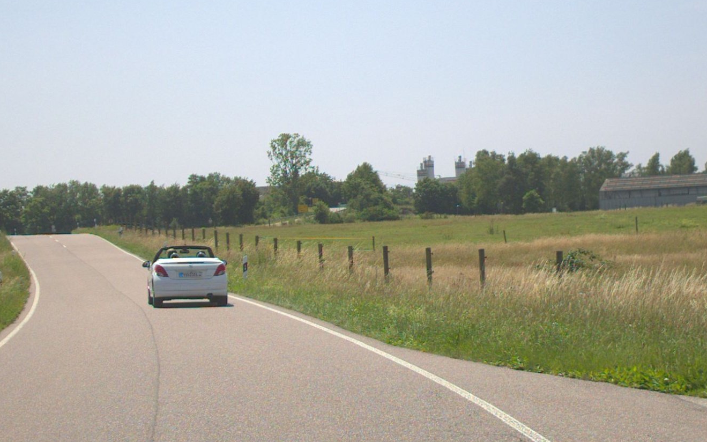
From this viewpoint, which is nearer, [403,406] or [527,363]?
[403,406]

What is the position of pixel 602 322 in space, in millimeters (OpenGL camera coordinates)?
(3296, -1332, -24255)

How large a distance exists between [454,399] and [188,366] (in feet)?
18.8

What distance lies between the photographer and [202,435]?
46.7ft

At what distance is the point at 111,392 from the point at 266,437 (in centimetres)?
556

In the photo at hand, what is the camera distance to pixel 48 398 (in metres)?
19.2

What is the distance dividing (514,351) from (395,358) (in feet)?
5.60

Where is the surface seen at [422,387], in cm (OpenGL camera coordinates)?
(69, -167, -1853)

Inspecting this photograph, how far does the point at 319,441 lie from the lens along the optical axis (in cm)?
1373

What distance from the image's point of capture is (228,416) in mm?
15808

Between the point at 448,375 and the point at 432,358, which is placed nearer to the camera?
the point at 448,375

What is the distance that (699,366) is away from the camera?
18021mm

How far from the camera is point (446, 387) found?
18.5 meters

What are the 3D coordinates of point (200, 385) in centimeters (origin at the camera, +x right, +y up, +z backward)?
(-160, -171, -1918)

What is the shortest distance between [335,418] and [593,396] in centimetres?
306

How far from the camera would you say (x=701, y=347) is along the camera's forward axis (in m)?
18.1

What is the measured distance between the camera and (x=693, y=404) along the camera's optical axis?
16.9 meters

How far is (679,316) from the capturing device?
71.9 ft

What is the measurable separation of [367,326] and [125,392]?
37.8ft

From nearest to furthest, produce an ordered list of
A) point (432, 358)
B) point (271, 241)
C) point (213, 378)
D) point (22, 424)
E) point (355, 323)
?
1. point (22, 424)
2. point (213, 378)
3. point (432, 358)
4. point (355, 323)
5. point (271, 241)

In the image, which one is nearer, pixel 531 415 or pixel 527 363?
pixel 531 415

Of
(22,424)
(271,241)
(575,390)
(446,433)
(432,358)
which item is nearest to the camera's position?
(446,433)

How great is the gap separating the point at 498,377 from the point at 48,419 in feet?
17.1
